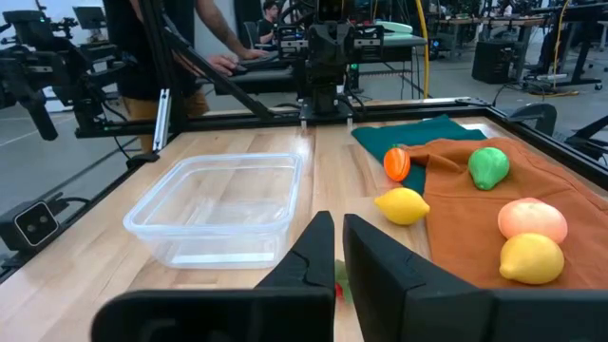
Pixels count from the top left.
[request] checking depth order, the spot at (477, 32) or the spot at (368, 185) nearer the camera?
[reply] the spot at (368, 185)
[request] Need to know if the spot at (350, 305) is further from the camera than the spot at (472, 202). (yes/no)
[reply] no
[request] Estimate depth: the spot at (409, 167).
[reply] approx. 495 mm
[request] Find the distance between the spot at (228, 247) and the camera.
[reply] approx. 312 mm
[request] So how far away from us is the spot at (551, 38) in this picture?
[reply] approx. 3484 mm
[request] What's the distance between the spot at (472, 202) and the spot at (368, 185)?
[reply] approx. 141 mm
